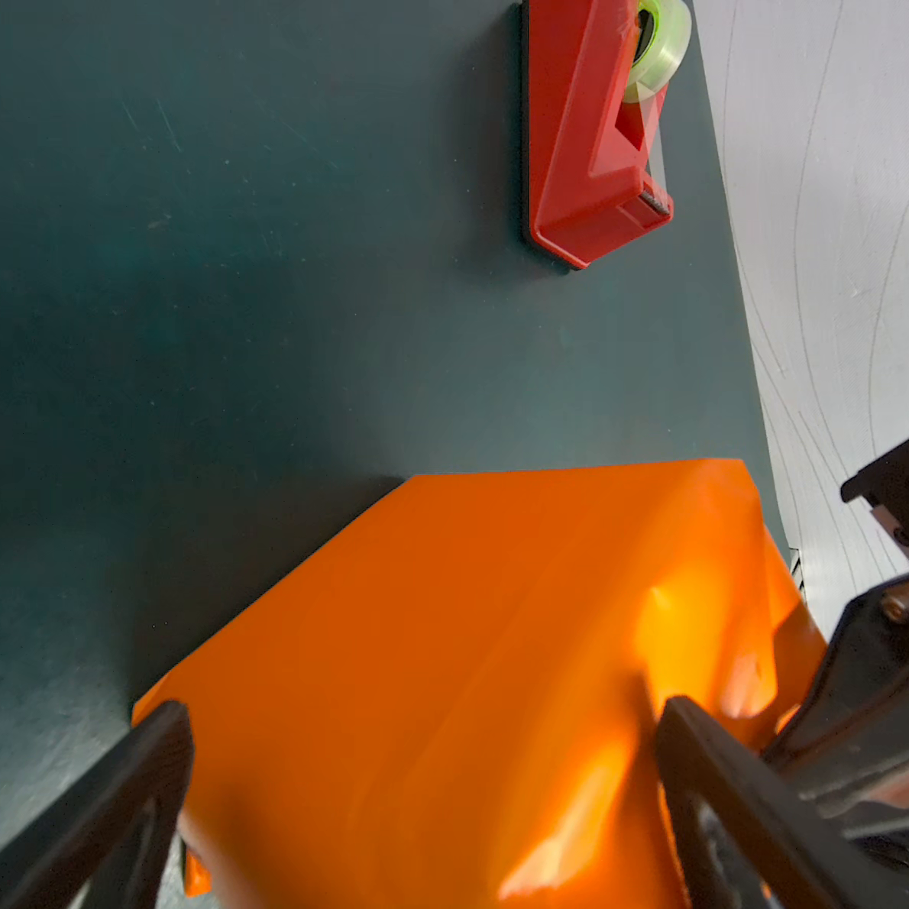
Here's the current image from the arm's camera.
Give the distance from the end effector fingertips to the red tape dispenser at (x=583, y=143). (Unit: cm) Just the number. 28.6
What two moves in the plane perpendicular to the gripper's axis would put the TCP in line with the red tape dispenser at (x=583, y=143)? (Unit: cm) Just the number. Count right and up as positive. [8.8, 10.0]
